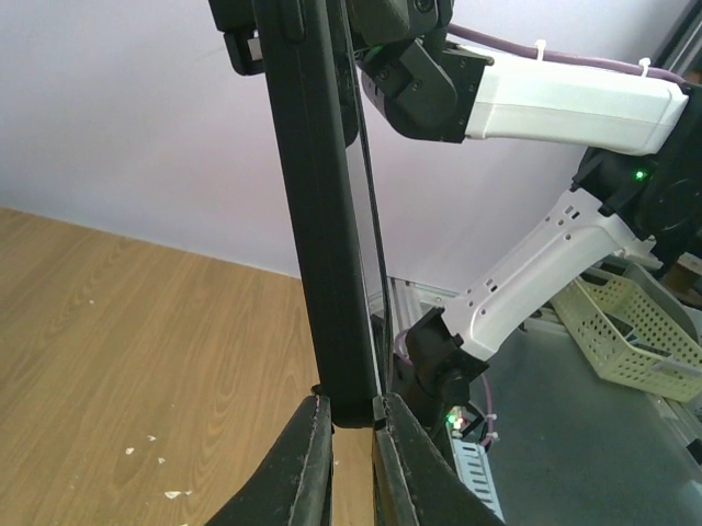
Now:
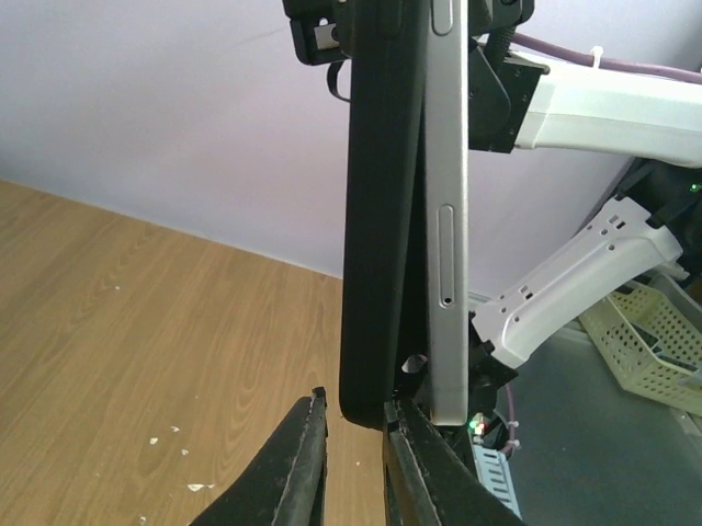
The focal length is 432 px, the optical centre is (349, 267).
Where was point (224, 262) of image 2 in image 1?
[200, 272]
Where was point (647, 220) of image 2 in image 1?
[599, 209]
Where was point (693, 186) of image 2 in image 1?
[639, 174]
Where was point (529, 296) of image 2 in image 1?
[494, 288]
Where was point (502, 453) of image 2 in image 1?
[482, 445]
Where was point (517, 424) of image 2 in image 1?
[495, 417]
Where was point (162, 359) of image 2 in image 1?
[138, 370]
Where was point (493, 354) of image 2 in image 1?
[462, 347]
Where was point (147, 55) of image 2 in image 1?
[113, 70]
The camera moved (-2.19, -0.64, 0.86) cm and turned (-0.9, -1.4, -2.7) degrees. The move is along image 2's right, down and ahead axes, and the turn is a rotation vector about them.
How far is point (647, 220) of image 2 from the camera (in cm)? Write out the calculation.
In image 1: (599, 209)
Lens distortion: small
With the camera's turn undone = (599, 209) rotated by (0.9, 1.4, 2.7) degrees = (616, 213)
Disparity in x = 616 - 647 = -31 px
Pixels from centre = 616 - 349 = 267 px
Depth = (focal length * move right - pixels from centre * move ahead) / disparity = (432 * (-2.19) - 267 * 0.86) / (-31) = (-946.08 - 229.62) / (-31) = -1175.7 / (-31) = 37.9 cm
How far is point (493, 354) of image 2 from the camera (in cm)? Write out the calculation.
In image 1: (462, 347)
Lens distortion: small
With the camera's turn undone = (462, 347) rotated by (0.9, 1.4, 2.7) degrees = (469, 346)
Disparity in x = 469 - 493 = -24 px
Pixels from centre = 469 - 349 = 120 px
Depth = (focal length * move right - pixels from centre * move ahead) / disparity = (432 * (-2.19) - 120 * 0.86) / (-24) = (-946.08 - 103.2) / (-24) = -1049.28 / (-24) = 43.7 cm
